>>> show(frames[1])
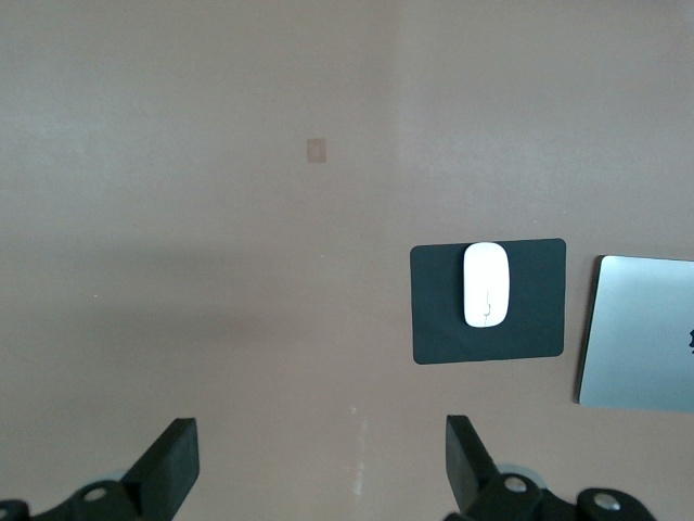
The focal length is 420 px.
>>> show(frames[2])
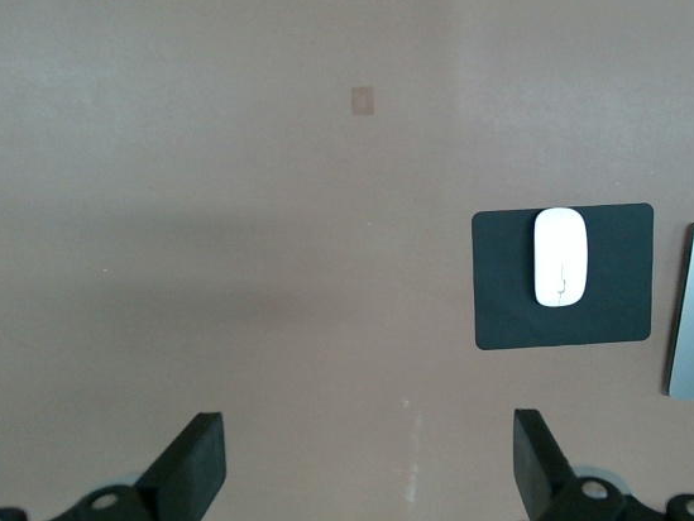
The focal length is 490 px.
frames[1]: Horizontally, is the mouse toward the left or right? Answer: right
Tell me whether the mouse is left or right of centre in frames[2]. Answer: right
